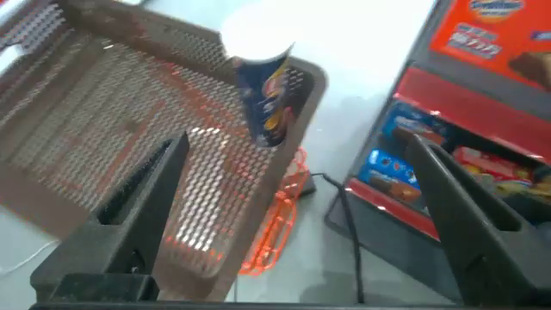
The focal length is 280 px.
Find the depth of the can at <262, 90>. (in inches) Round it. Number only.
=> 12
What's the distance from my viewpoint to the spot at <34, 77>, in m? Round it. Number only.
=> 0.53
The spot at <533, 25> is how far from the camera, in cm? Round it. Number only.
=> 27
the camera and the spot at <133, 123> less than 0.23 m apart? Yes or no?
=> no
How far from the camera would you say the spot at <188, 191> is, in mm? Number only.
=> 443
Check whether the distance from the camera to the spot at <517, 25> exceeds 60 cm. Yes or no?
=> no
